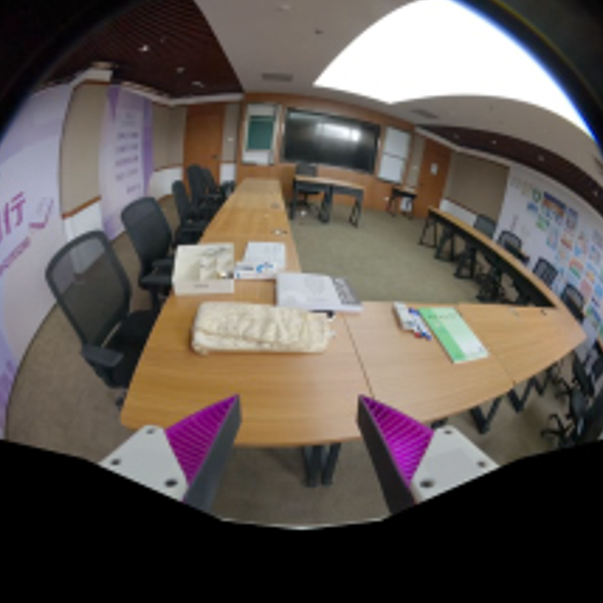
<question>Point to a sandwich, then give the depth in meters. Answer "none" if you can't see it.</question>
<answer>none</answer>
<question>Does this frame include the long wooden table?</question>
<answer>Yes</answer>
